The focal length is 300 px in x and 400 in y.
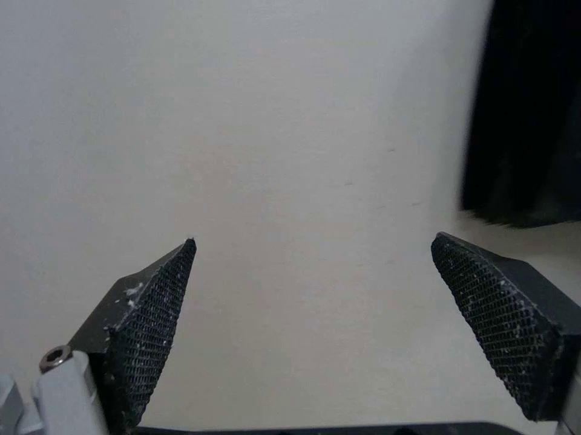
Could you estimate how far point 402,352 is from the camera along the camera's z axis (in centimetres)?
41.8

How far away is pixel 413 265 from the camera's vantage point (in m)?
0.398

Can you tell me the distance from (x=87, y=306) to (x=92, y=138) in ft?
0.639

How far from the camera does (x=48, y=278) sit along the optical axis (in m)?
0.433

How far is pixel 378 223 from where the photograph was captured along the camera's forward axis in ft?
1.290

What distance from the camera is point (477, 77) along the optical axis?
0.348m

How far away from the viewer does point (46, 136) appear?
0.390 meters

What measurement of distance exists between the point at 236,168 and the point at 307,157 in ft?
0.306

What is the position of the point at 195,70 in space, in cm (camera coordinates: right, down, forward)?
(-11.6, -14.0, 36.3)

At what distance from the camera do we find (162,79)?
0.366 metres

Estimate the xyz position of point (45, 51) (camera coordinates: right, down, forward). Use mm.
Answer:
(-306, -161, 366)

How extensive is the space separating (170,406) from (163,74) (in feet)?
1.187

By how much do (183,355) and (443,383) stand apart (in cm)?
38.8

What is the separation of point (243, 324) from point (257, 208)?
5.04 inches

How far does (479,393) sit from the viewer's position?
46.9cm

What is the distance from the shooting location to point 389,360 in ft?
1.386

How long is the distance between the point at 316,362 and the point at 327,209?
16.8 centimetres

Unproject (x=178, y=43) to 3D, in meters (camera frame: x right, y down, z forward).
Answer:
(-0.135, -0.163, 0.357)
